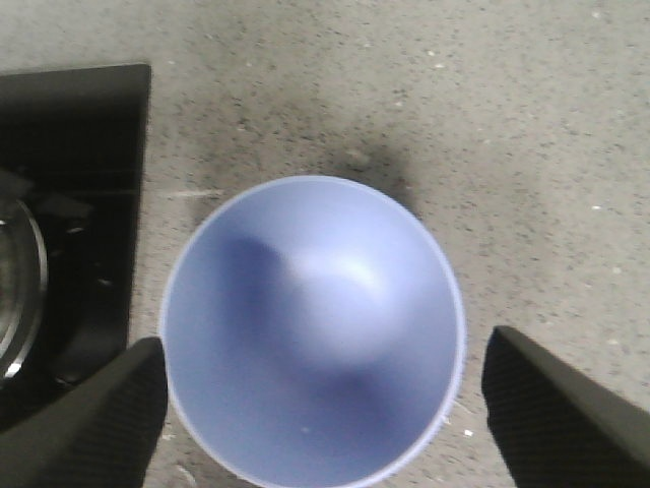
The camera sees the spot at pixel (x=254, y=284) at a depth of 30 cm.
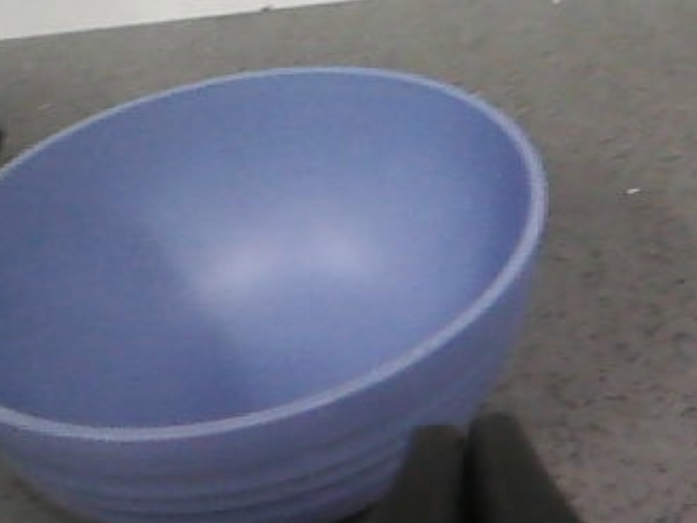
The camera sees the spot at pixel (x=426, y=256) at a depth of 31 cm.
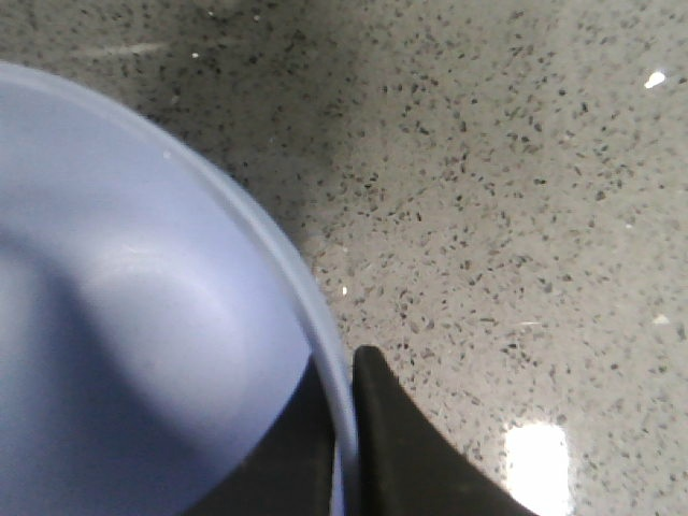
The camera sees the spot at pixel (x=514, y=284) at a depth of 18 cm.
